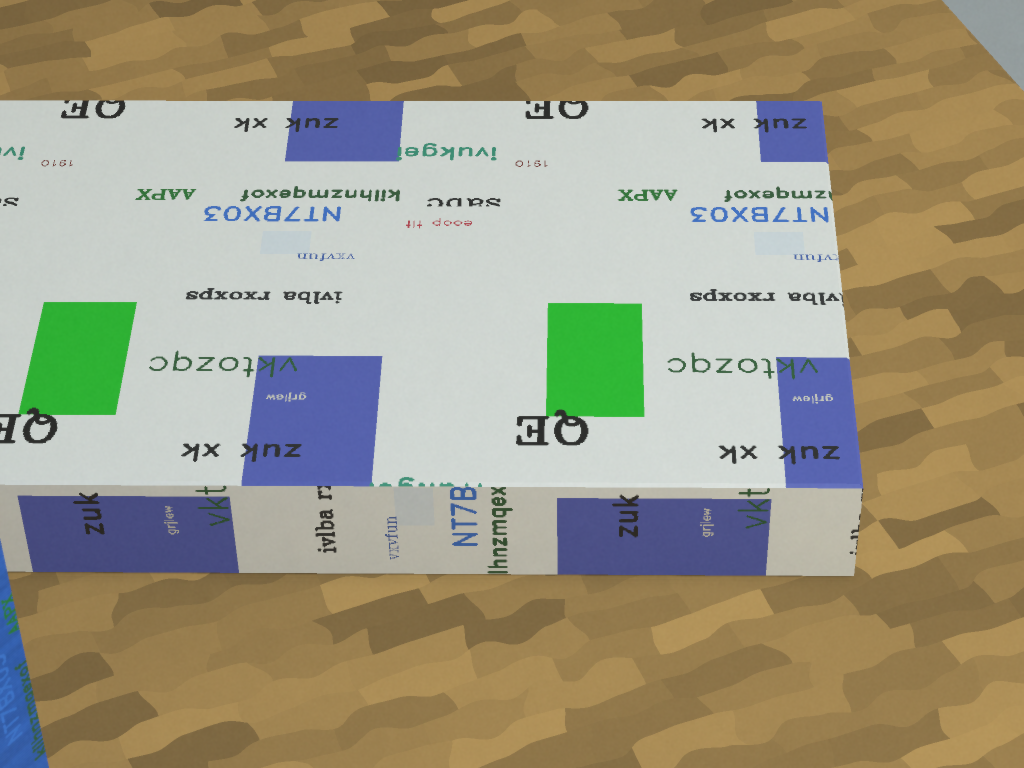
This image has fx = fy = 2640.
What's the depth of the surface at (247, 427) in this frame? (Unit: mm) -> 662 millimeters
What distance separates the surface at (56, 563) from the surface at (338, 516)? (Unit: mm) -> 75 millimeters
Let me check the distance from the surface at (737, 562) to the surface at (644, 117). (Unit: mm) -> 152 millimeters
